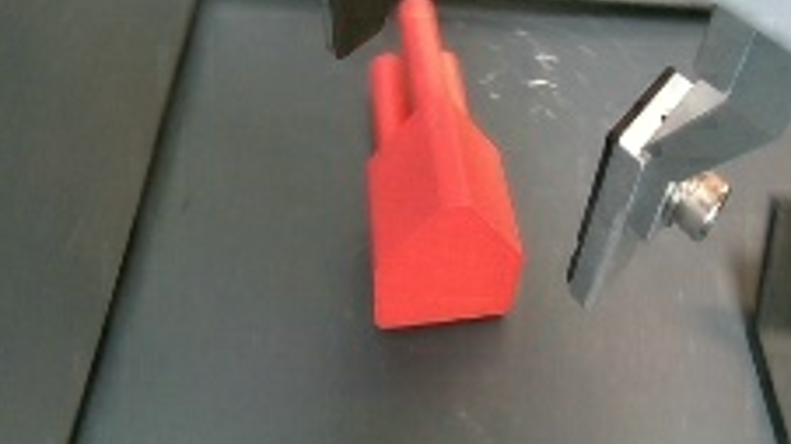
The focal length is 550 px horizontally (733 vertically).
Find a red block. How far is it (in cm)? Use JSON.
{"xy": [446, 232], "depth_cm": 18.0}
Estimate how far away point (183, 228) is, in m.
0.225
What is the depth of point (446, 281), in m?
0.195
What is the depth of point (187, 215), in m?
0.228
